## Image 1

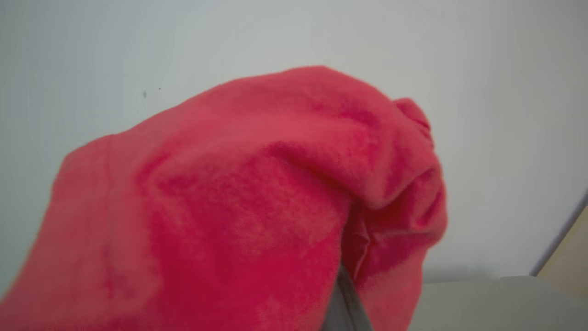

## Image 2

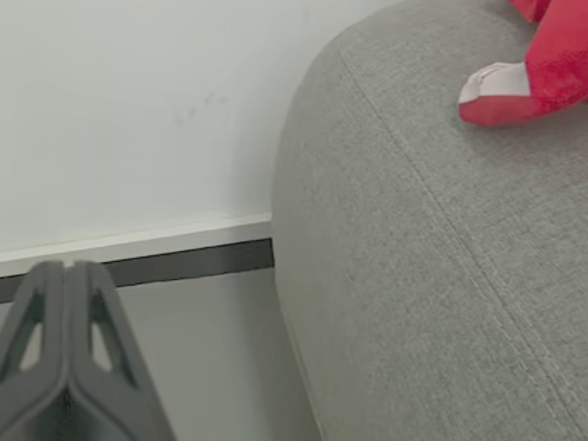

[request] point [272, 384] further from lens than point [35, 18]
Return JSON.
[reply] {"answer": true}
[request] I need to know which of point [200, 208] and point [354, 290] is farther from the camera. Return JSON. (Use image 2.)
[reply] {"answer": "point [200, 208]"}
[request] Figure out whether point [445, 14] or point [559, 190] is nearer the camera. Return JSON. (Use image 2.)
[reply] {"answer": "point [559, 190]"}
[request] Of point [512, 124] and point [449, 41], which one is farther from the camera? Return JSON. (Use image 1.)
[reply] {"answer": "point [512, 124]"}
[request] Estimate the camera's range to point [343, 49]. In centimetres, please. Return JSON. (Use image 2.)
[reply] {"answer_cm": 46.5}
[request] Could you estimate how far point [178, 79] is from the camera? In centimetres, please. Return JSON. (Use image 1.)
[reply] {"answer_cm": 30.4}
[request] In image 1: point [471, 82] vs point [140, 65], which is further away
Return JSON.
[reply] {"answer": "point [471, 82]"}
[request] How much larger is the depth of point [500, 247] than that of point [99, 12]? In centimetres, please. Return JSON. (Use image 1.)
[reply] {"answer_cm": 41.3}
